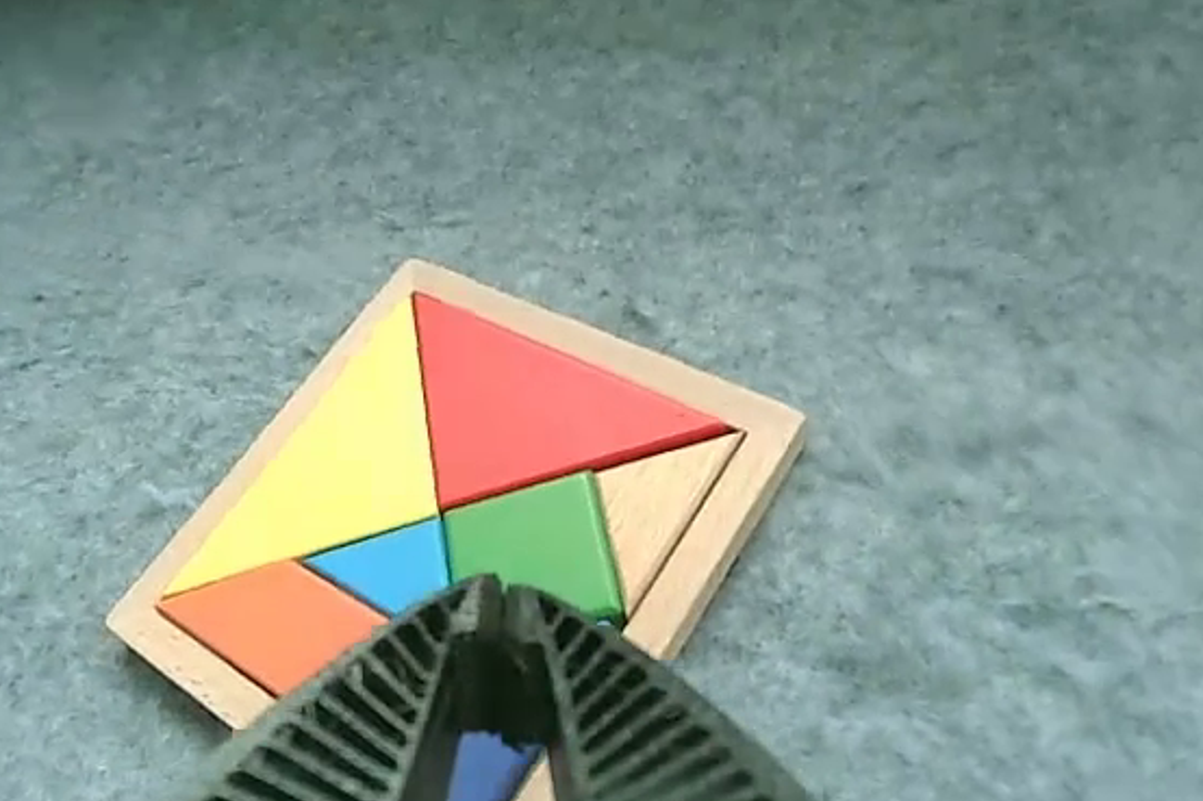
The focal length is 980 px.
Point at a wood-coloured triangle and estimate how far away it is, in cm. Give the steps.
Position in the image: (654, 493)
Edges: (603, 472), (687, 525)
Size in pixels = sqrt((687 - 603)**2 + (525 - 472)**2) = 99 px
True size ~ 2.3 cm
Distance from the camera = focal length * true size / size in pixels = 980 * 2.3 / 99 = 22.8 cm
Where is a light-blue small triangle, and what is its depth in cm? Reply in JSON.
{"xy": [394, 569], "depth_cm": 21.7}
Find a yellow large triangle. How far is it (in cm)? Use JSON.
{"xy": [350, 476], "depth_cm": 23.5}
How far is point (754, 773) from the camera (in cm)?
8.9
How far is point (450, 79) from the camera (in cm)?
32.5
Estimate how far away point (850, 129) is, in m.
0.270
